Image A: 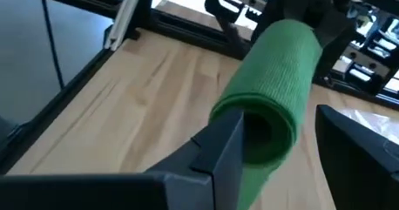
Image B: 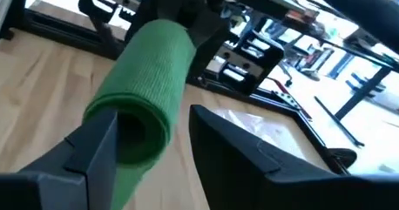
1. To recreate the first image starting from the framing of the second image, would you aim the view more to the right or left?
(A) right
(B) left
B
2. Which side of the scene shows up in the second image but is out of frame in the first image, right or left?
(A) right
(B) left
A
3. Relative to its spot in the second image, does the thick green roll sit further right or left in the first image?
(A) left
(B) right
B
